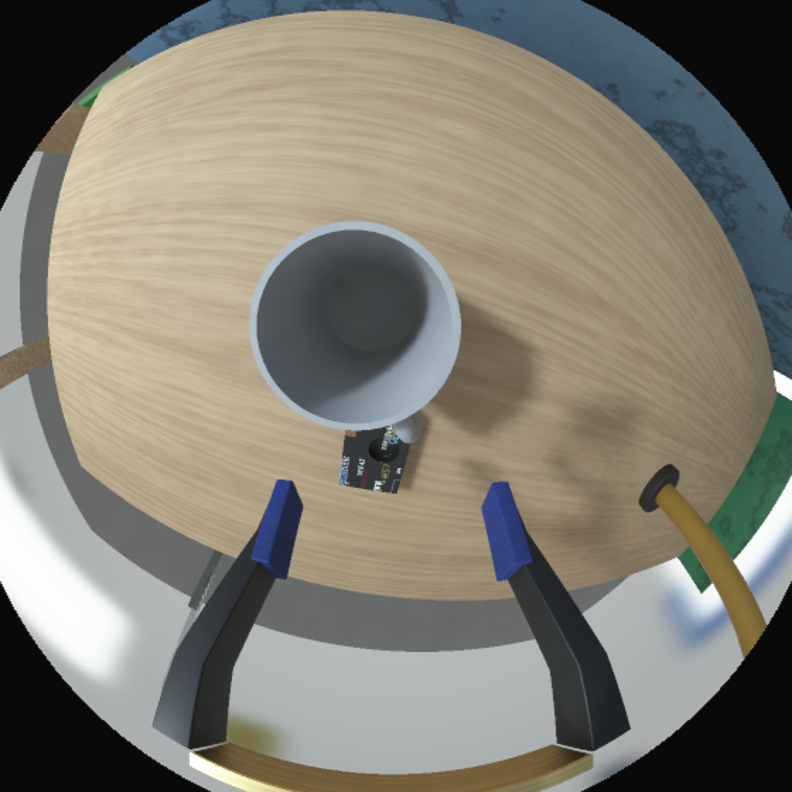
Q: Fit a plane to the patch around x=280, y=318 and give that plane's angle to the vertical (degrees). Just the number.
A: 1
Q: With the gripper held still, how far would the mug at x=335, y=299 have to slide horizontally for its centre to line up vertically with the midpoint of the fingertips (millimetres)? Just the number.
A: 58
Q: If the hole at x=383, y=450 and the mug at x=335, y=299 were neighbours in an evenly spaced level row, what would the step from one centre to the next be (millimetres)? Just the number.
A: 111
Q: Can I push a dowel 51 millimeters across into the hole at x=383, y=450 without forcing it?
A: no
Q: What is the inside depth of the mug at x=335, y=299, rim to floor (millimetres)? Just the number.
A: 101
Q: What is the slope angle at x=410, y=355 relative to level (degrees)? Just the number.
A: 88
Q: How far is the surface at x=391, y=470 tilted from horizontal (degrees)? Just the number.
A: 1
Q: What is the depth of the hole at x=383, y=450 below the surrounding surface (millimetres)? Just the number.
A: 10
